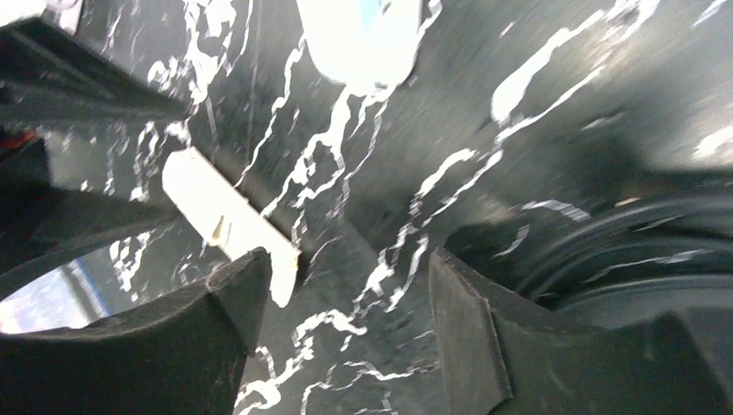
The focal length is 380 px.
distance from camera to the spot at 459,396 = 10.7cm
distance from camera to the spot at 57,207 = 23.1cm
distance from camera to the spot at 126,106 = 18.7cm
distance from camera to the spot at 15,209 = 21.4cm
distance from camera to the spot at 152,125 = 25.9cm
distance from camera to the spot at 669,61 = 10.3cm
